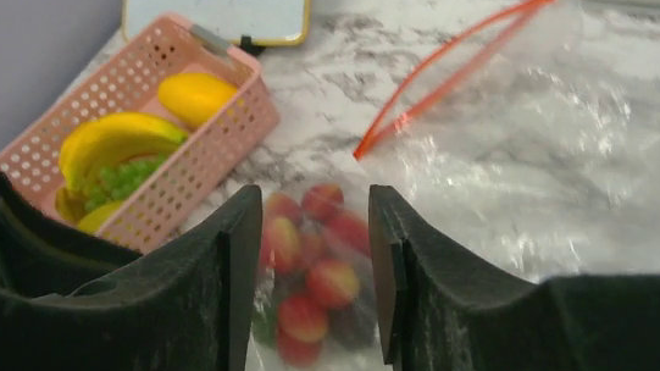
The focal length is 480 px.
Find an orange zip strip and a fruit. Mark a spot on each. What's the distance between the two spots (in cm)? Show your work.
Orange zip strip: at (531, 6), depth ≈ 43.6 cm
Fruit: at (192, 95), depth ≈ 54.0 cm
Difference in the image plane ≈ 34.8 cm
Depth difference = 54.0 - 43.6 = 10.4 cm
Straight-line distance = √(difference in the image plane² + depth difference²) = √(34.8² + 10.4²) = 36.3 cm
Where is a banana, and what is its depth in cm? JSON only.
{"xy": [112, 138], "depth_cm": 53.7}
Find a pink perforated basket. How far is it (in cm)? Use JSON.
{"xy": [172, 45], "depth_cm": 62.8}
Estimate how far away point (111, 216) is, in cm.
43.9
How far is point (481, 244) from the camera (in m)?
0.413
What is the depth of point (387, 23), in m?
0.600
